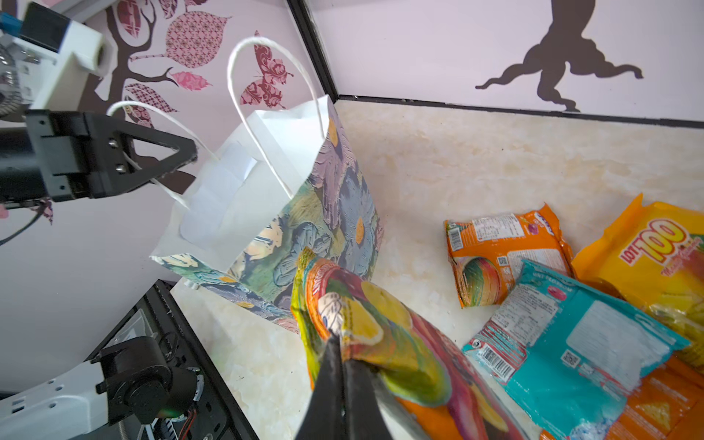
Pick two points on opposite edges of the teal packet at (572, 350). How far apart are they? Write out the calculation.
Real size ≈ 14.5 cm
Opposite edges: (528, 414), (610, 296)
Size in the image = sqrt((610 - 528)^2 + (414 - 296)^2) = 144 px
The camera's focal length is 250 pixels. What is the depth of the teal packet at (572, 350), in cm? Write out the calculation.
Depth = focal length * real size / size in the image = 250 * 14.5 / 144 = 25.2 cm
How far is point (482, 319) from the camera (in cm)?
33.5
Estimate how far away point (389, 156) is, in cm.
58.3
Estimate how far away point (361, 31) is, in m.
0.65
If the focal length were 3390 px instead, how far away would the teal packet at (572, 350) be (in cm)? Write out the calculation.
Depth = focal length * real size / size in the image = 3390 * 14.5 / 144 = 341.4 cm
